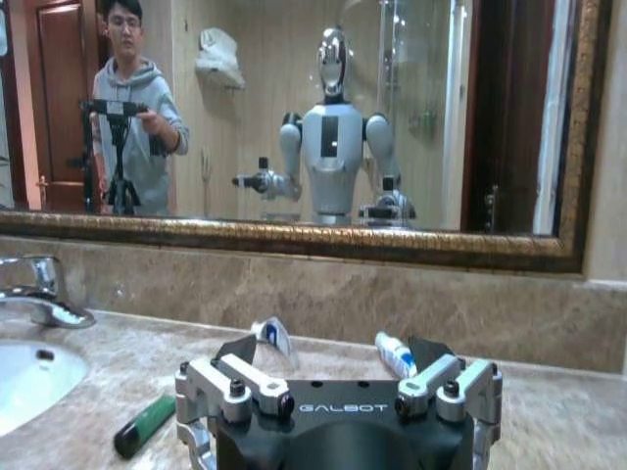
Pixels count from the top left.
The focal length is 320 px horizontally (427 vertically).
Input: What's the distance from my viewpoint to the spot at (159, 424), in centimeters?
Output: approx. 43.0 centimeters
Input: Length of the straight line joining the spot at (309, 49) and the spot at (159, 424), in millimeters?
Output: approx. 2429 millimeters
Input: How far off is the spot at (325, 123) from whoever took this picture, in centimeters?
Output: approx. 134.6 centimeters
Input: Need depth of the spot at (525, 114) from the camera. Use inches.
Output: approx. 45.1 inches
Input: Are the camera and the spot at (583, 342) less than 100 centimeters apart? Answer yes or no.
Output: yes
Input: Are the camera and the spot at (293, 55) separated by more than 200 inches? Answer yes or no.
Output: no
